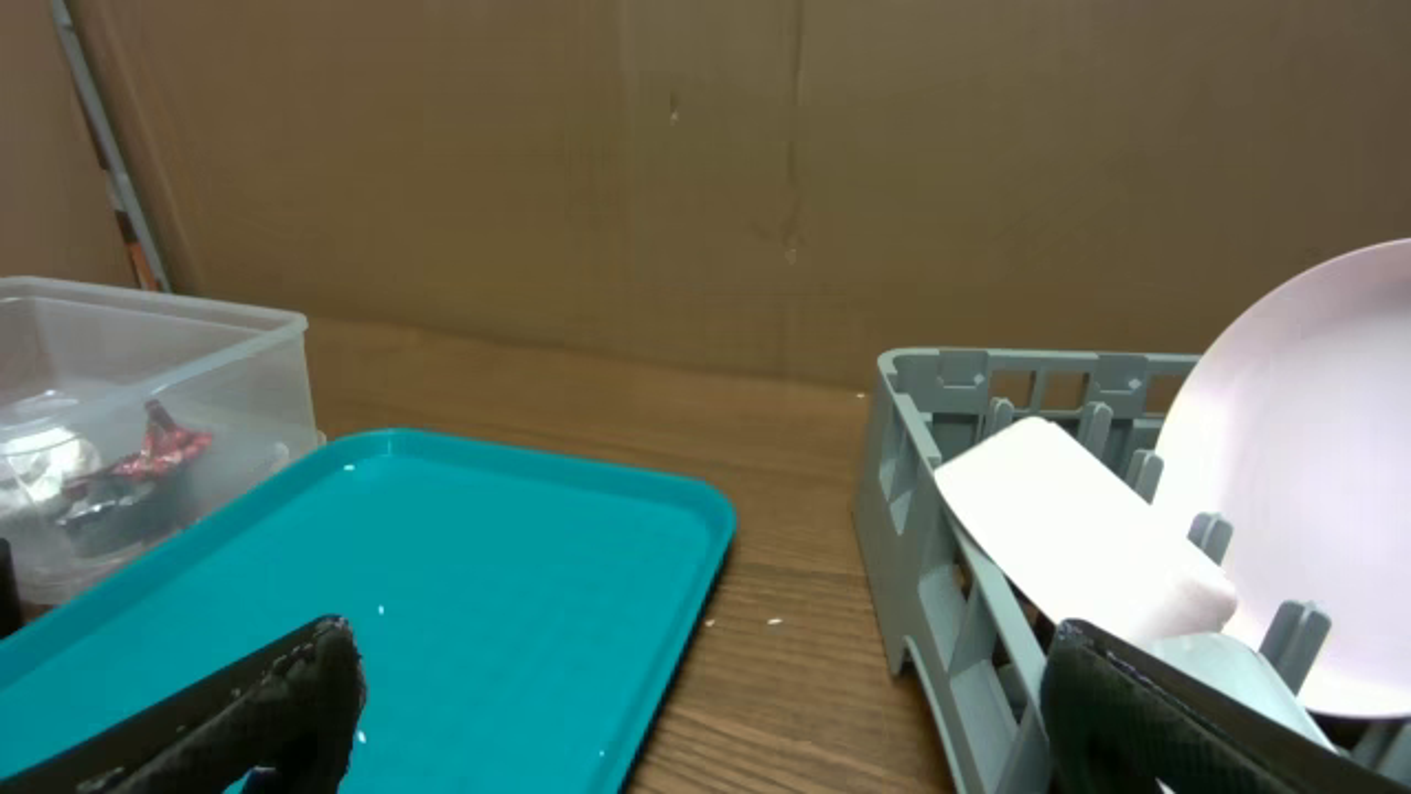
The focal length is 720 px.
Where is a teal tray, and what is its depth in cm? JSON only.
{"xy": [512, 563], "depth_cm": 41.1}
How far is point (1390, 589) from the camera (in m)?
0.261
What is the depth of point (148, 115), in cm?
77.8
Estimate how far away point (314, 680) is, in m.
0.084
